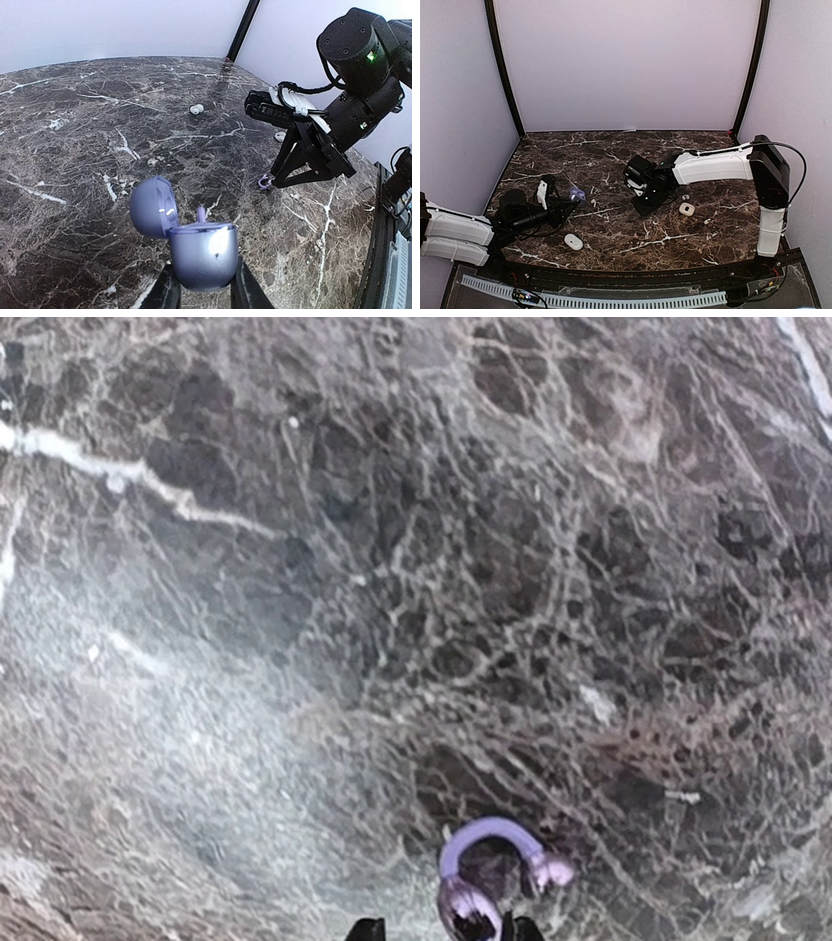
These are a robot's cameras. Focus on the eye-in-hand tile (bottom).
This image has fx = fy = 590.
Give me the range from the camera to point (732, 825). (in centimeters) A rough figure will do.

Approximately 11 cm.

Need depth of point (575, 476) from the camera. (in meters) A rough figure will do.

The camera is 0.11 m from point (575, 476).

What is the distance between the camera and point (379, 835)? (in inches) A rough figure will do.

It's about 5 in away.

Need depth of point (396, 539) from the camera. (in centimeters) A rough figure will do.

Point (396, 539) sits about 11 cm away.

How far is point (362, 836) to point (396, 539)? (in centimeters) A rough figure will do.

Somewhere around 6 cm.

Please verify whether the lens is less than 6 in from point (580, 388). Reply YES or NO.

YES

